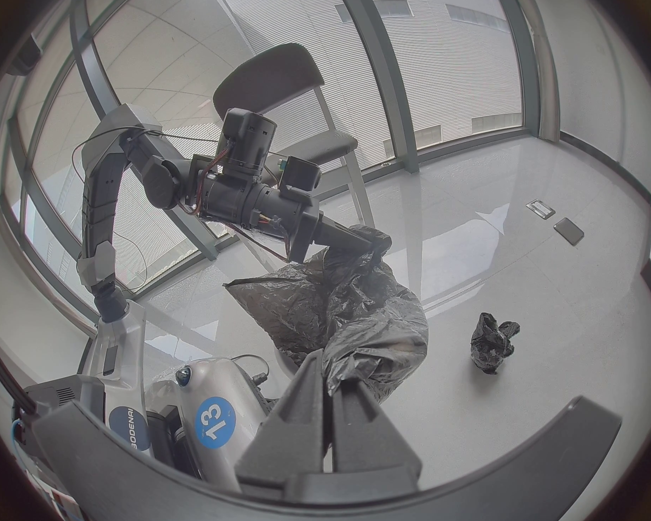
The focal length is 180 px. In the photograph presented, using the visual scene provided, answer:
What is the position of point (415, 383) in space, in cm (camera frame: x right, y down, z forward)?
(22.2, 30.2, 37.1)

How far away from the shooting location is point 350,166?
0.372 meters

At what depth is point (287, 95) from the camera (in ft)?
1.616

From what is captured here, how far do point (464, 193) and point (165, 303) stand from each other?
2.000m

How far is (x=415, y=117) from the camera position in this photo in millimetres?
917

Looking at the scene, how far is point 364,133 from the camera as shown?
3.214 feet

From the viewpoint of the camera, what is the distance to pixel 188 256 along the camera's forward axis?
1248mm

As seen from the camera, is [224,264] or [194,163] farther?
[224,264]

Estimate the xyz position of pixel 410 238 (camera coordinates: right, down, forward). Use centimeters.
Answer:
(34.2, -8.8, 69.0)

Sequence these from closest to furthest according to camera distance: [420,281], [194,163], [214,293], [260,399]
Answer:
[194,163] < [260,399] < [420,281] < [214,293]

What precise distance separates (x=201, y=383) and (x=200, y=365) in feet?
0.160

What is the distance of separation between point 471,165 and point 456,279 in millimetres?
892

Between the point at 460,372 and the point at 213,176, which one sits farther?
the point at 460,372

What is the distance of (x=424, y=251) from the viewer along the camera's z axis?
0.624m

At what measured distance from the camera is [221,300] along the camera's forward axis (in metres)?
0.859

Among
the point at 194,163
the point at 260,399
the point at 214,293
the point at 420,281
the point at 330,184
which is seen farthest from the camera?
the point at 214,293

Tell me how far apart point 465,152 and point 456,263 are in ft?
3.525

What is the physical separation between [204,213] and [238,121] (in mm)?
102

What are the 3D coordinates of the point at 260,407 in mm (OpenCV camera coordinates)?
(-116, 264, 265)

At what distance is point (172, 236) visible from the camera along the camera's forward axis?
44.32 inches

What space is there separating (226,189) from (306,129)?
97.8 cm

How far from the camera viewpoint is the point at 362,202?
1.427ft

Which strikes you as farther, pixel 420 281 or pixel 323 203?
pixel 323 203
